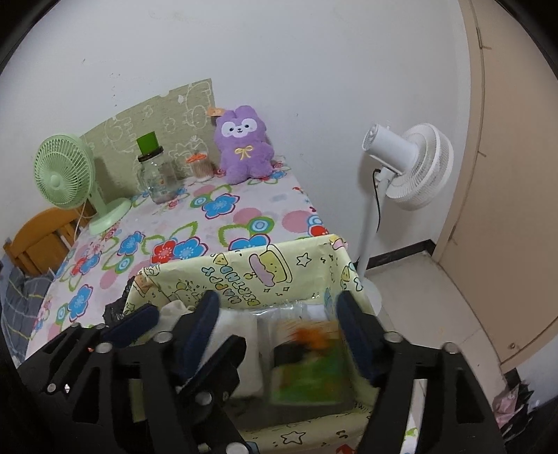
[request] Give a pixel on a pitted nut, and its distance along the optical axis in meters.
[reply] no pitted nut in this image
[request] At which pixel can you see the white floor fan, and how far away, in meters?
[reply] (405,167), 0.529 m
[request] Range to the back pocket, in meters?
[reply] back pocket not visible
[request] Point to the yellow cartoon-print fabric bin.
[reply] (244,276)
